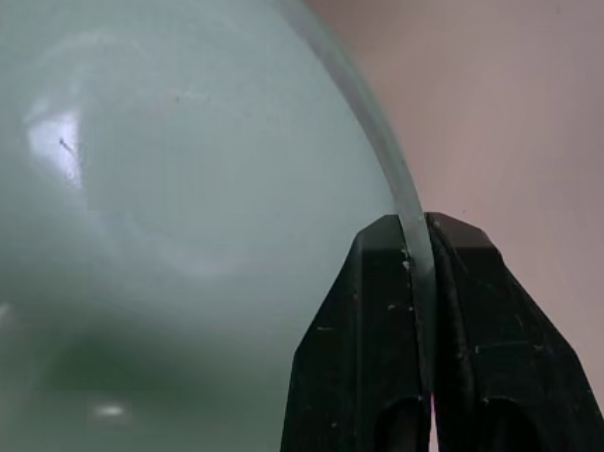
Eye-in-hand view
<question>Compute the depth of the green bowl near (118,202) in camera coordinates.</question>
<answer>137 millimeters.</answer>
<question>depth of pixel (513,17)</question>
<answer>237 millimeters.</answer>
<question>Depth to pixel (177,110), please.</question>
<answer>119 millimeters.</answer>
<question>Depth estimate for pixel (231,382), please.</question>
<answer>136 millimeters.</answer>
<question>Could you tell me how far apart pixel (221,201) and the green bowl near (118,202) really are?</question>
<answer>29 millimeters.</answer>
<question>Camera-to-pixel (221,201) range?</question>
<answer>124 millimeters.</answer>
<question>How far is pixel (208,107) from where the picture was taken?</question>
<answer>115 millimeters.</answer>
